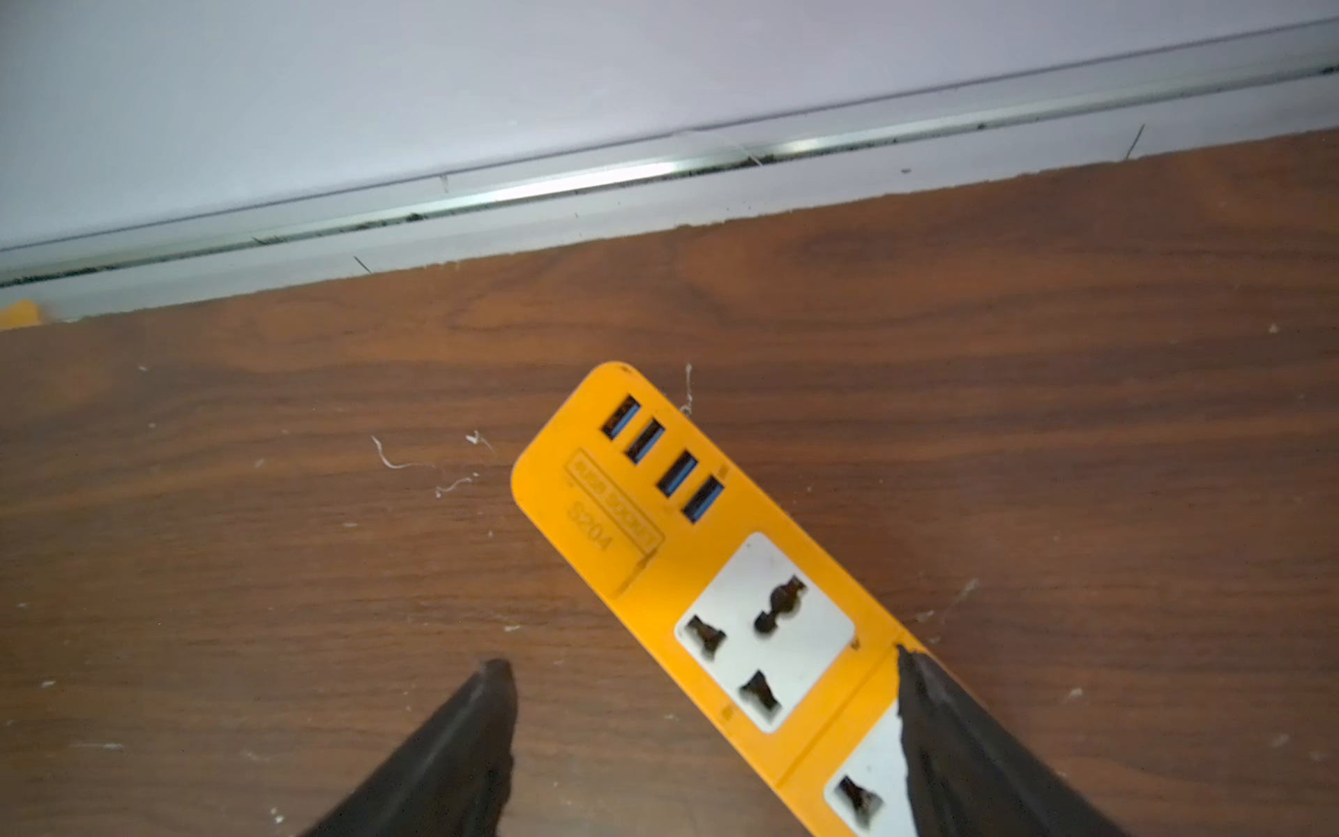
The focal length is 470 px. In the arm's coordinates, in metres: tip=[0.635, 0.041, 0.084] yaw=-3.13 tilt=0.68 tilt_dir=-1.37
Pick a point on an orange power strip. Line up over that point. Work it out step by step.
Orange power strip: pixel (694, 549)
Spot straight below the gripper: (707, 663)
Gap right in the picture: about -0.003 m
Gap up in the picture: about 0.025 m
Picture right, in the arm's axes = (cos(yaw), sin(yaw)) = (cos(-3.13), sin(-3.13)) = (-1.000, -0.012)
Picture up, in the arm's axes = (-sin(yaw), cos(yaw)) = (0.012, -1.000)
Move = gap right * picture right + gap up * picture up = -0.003 * (-1.000, -0.012) + 0.025 * (0.012, -1.000) = (0.003, -0.025) m
Target = tip + move = (0.635, 0.041) + (0.003, -0.025) = (0.638, 0.016) m
Length of the move = sqrt(0.003^2 + (-0.025)^2) = 0.025 m
Lined up before the move (within 0.02 m)? 0.025 >= 0.02, so no
